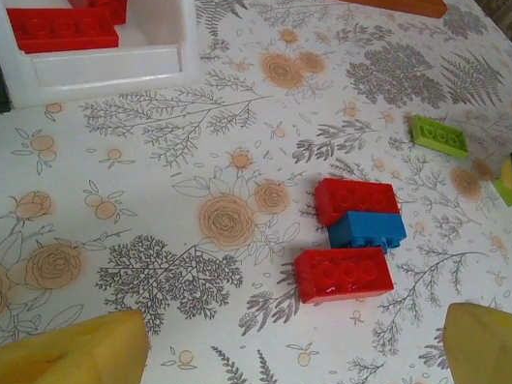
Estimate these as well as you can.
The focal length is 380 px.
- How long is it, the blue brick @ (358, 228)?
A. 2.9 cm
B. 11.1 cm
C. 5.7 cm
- C.
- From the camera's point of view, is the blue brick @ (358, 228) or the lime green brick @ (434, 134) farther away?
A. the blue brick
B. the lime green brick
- B.
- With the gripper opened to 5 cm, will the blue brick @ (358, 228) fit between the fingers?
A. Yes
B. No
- A.
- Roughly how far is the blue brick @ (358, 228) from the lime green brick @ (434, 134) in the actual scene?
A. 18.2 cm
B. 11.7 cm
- A.
